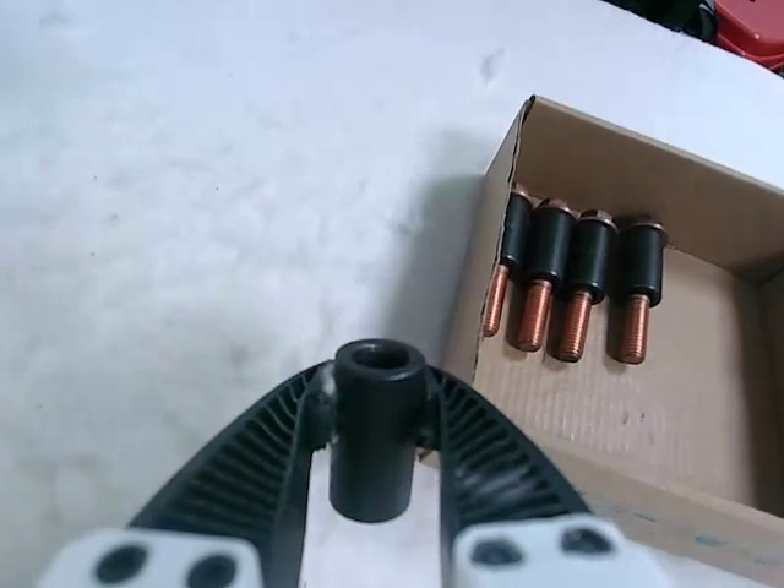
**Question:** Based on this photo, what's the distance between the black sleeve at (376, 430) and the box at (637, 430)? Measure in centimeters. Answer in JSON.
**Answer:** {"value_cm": 13.9}

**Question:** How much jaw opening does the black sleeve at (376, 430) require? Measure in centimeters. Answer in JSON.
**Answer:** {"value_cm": 1.9}

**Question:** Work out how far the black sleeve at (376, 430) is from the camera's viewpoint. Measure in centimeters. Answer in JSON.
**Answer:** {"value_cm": 12.5}

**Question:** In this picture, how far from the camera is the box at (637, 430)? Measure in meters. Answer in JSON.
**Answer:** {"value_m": 0.219}

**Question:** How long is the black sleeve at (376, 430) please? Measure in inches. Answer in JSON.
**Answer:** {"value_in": 1.8}

